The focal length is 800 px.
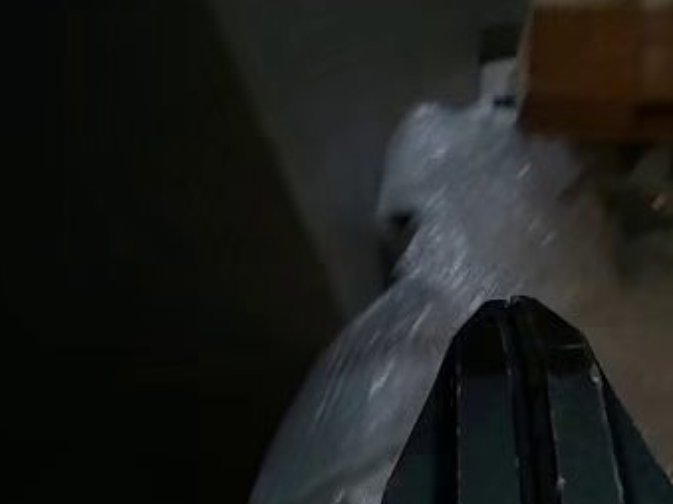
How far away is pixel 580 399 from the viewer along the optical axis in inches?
3.09

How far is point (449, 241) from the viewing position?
0.458m

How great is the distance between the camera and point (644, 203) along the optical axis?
1.279 feet

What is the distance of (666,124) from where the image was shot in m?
0.368

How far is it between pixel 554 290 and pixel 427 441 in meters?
0.349

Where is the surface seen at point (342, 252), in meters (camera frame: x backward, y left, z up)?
(-0.522, -0.005, -0.001)

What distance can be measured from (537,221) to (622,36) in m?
0.110

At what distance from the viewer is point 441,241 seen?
46.1 cm

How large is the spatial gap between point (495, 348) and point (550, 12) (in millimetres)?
316

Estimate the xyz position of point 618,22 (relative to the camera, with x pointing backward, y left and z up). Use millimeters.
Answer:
(-356, -134, 109)

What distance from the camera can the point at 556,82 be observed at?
0.378 metres

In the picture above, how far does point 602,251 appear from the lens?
400mm

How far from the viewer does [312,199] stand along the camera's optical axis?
1.613 feet

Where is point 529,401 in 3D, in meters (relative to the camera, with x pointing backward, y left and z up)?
(-0.080, -0.020, -0.016)

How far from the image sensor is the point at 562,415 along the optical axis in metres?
0.077
